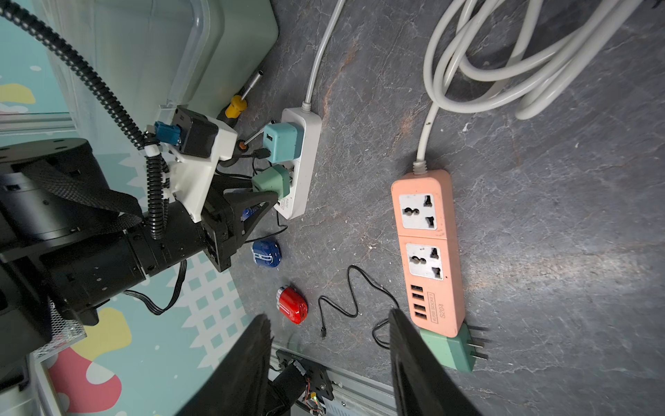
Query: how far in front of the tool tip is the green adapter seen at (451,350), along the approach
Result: 3.8in
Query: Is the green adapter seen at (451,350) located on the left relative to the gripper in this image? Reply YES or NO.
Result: NO
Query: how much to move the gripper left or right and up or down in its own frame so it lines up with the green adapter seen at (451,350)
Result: 5.3in right; 6.3in down
